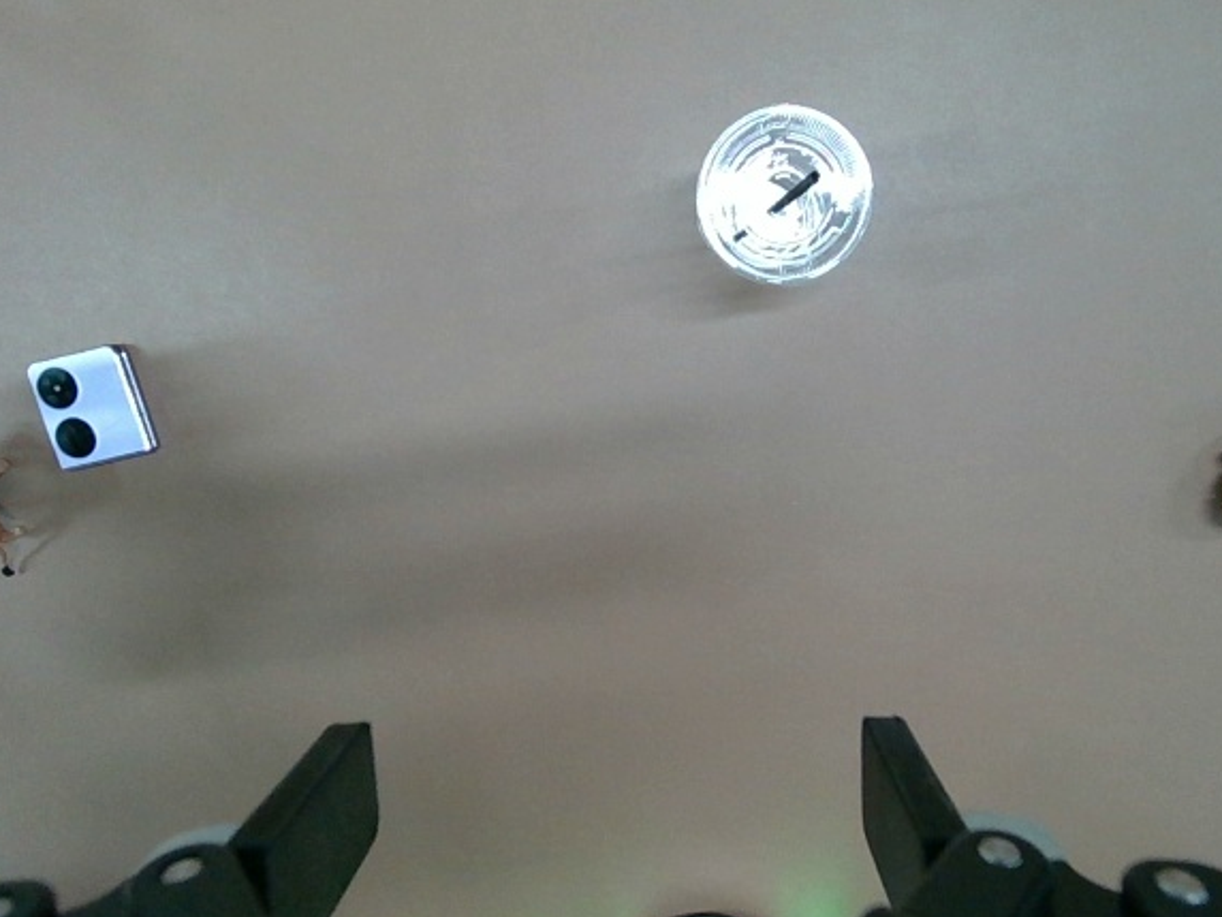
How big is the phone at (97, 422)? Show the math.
True size ≈ 8.4 cm
Opposite edges: (75, 356), (111, 461)
Size in pixels = √((111 - 75)² + (461 - 356)²) = 111 px
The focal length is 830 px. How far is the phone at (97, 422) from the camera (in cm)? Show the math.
Distance = focal length × true size / size in pixels = 830 × 8.4 / 111 = 62.8 cm
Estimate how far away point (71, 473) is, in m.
0.661
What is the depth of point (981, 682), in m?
0.656
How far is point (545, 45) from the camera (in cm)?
58.5
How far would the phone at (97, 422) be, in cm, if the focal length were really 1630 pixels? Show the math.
Distance = focal length × true size / size in pixels = 1630 × 8.4 / 111 = 123.4 cm
